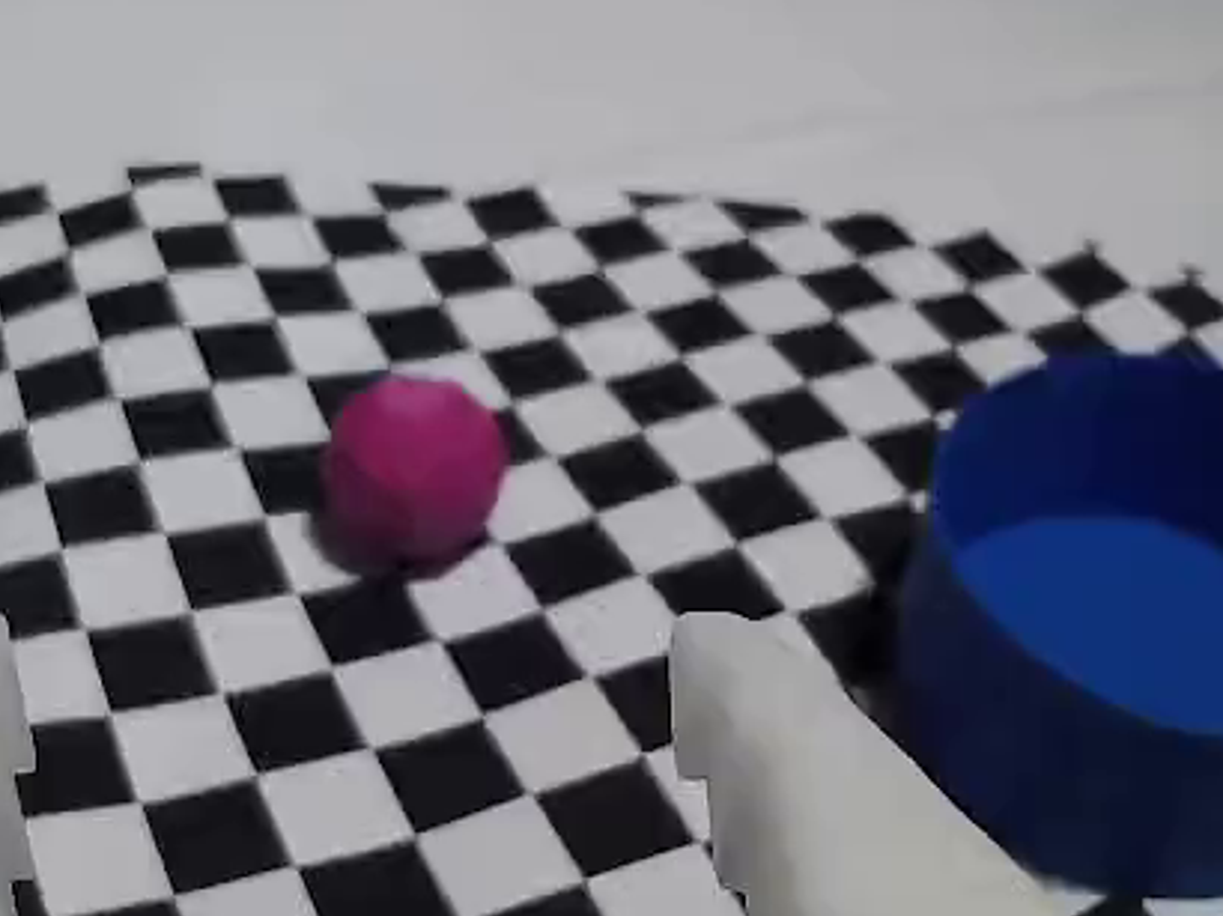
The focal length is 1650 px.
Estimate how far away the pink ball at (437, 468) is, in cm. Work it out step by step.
True size ~ 3.3 cm
Edge pixels: (323, 468), (505, 468)
Apparent size = 505 - 323 = 182 px
Depth = focal length * true size / apparent size = 1650 * 3.3 / 182 = 29.9 cm
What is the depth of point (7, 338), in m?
0.349
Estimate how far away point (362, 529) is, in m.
0.294
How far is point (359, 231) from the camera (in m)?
0.397
